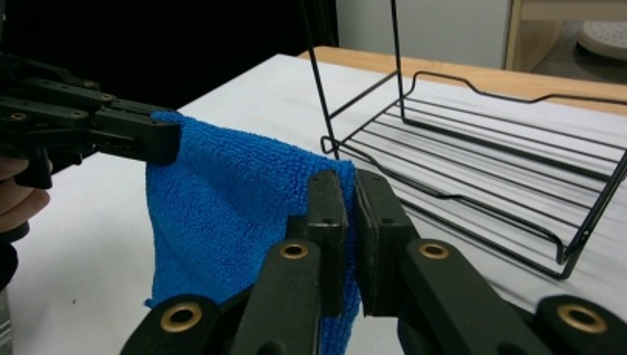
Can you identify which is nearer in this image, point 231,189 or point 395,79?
point 231,189

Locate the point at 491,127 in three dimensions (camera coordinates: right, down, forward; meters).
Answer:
(0.182, -0.051, 0.340)

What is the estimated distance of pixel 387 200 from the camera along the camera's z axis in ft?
0.293

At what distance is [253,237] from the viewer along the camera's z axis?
0.153 meters

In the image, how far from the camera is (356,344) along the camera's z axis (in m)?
0.210

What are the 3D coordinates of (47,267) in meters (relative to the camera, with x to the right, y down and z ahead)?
(-0.266, 0.090, 0.336)

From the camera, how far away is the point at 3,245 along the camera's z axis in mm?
233

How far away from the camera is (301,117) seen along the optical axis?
1.483 ft

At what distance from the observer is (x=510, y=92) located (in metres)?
0.413

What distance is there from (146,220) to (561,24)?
2070 millimetres

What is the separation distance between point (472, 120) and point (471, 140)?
0.125 feet

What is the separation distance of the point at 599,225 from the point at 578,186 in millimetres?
40

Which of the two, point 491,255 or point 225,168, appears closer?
point 225,168

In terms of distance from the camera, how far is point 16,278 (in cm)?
33.4

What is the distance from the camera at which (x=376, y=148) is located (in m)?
0.358

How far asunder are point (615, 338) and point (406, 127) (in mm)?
342

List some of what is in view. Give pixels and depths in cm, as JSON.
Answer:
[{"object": "cloth", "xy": [226, 199], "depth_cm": 16.4}, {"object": "low basket tray", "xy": [489, 152], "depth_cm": 31.3}]

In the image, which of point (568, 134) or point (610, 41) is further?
point (610, 41)
